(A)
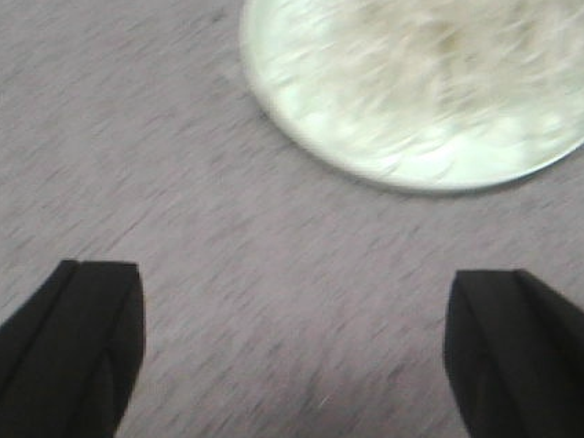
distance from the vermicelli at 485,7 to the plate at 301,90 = 0.090m
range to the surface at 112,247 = 0.291m
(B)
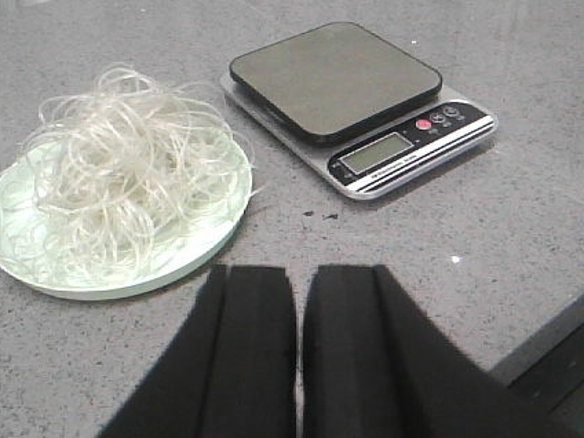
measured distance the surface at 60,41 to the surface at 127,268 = 0.367m
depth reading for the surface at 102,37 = 0.695m
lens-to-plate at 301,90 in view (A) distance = 0.312m
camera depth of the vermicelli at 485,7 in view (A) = 0.272m
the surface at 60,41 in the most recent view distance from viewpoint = 0.692m
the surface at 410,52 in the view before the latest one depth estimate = 0.283m
